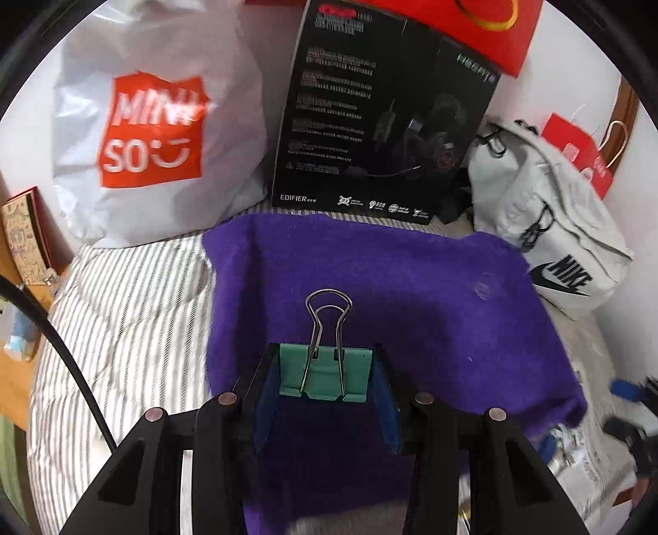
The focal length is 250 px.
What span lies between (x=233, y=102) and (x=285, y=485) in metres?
0.24

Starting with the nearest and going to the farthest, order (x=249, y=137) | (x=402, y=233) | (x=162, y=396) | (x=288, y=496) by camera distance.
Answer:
1. (x=288, y=496)
2. (x=162, y=396)
3. (x=249, y=137)
4. (x=402, y=233)

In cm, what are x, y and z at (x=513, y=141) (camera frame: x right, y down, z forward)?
(24.3, -18.6, 21.7)

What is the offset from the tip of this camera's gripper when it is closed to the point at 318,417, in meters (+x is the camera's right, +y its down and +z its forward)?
(-0.004, 0.047, 0.010)

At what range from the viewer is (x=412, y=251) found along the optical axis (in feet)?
0.77

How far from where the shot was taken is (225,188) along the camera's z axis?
199 millimetres

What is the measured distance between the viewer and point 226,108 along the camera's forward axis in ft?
0.40

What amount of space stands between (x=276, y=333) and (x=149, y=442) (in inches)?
4.88

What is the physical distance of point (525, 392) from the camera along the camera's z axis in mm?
174

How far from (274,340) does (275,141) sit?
188 millimetres

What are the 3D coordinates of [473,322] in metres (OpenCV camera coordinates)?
(0.147, 0.037, 0.217)

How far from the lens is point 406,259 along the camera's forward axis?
0.23 m

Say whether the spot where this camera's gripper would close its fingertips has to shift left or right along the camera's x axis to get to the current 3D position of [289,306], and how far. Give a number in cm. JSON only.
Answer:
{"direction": "left", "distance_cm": 2.6}

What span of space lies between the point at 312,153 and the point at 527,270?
0.29 m

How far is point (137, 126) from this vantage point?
0.10 m

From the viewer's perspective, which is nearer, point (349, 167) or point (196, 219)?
point (196, 219)

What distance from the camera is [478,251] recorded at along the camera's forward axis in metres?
0.25

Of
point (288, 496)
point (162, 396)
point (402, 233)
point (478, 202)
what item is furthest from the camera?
point (478, 202)

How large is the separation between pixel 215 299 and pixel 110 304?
11.2 centimetres

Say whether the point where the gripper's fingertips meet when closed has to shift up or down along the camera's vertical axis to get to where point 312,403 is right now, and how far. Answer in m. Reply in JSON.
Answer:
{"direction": "down", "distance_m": 0.039}

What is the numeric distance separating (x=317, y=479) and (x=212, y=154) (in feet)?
0.73

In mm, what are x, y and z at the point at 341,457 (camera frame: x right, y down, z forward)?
(10, 103, 127)

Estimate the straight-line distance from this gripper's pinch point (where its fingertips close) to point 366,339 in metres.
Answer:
0.06

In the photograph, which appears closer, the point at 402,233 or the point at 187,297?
the point at 187,297

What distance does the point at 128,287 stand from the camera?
0.17 metres

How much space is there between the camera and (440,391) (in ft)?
0.55

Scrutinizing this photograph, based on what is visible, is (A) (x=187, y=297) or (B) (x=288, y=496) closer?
(B) (x=288, y=496)
